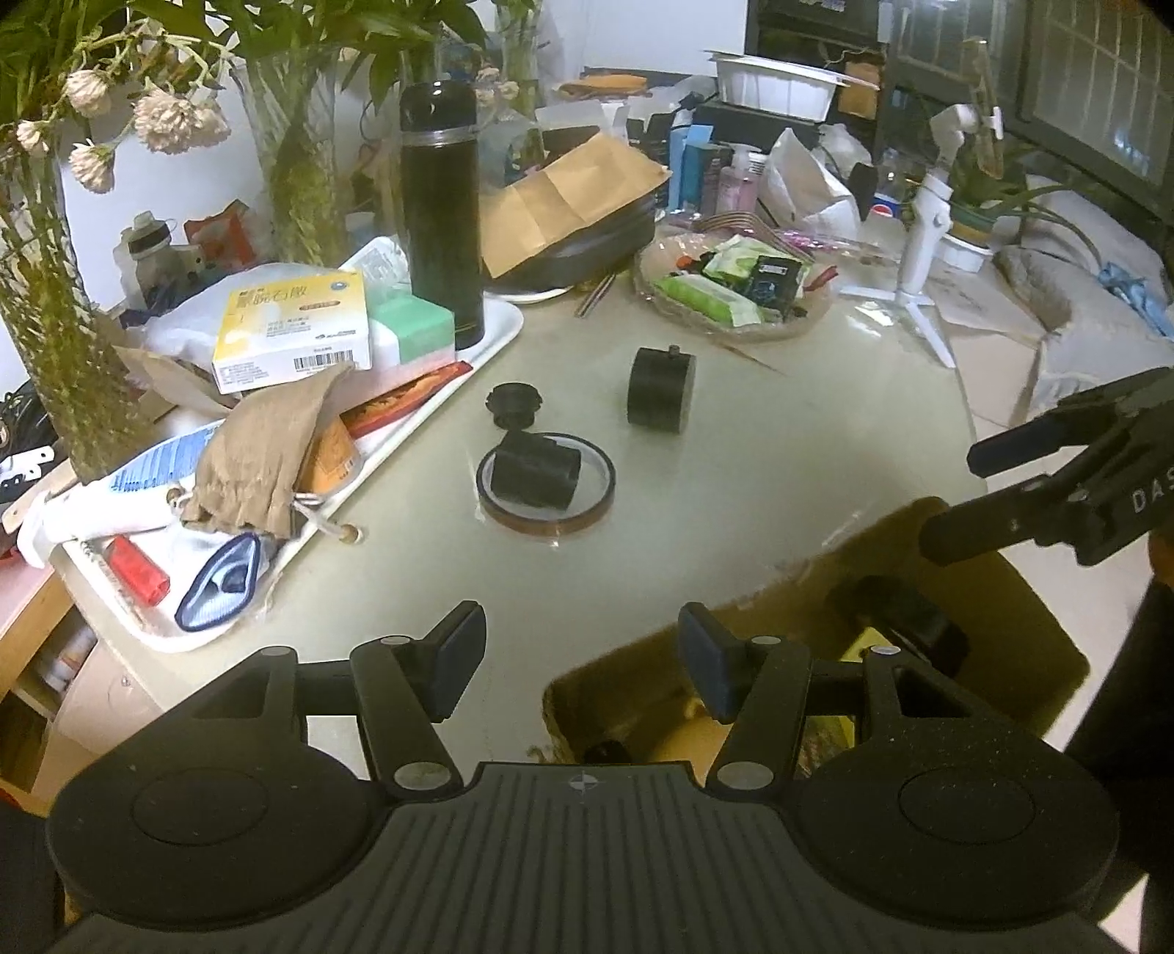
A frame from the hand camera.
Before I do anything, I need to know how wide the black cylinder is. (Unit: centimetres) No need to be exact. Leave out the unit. 4
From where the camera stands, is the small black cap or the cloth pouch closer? cloth pouch
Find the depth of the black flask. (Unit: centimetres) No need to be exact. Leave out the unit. 39
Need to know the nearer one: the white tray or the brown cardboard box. brown cardboard box
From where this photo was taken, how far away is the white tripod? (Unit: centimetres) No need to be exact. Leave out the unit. 50
